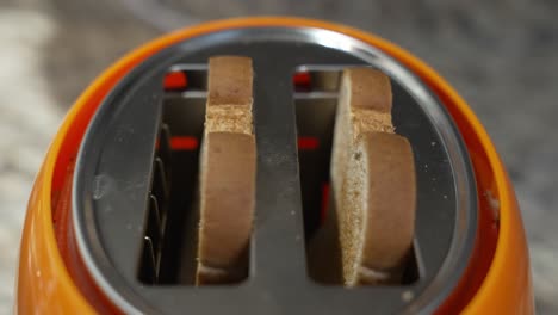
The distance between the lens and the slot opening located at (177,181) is 48.3 centimetres.
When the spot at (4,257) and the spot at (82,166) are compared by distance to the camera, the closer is the spot at (82,166).
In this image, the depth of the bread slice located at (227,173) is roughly 38.5 centimetres.
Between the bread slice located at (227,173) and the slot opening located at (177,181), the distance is 10.3 centimetres.
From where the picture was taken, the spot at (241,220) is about 38.5 centimetres away.
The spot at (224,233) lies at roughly 38.8 centimetres from the camera.
